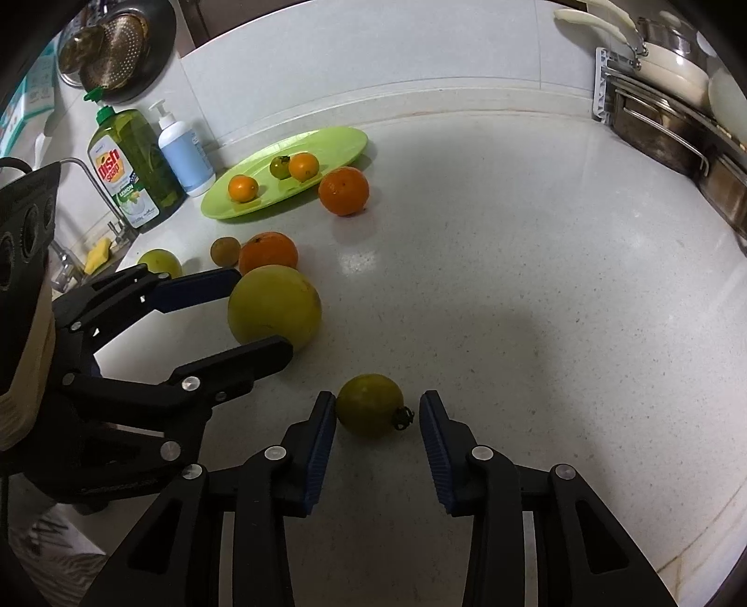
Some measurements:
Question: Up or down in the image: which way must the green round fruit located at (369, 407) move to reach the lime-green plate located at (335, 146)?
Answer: up

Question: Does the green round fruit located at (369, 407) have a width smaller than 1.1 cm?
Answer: no

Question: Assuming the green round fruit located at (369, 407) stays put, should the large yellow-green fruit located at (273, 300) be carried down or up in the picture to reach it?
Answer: down

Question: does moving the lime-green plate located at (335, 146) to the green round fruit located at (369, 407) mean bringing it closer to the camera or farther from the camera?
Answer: closer

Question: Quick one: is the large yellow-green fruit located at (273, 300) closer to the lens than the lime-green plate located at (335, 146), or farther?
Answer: closer

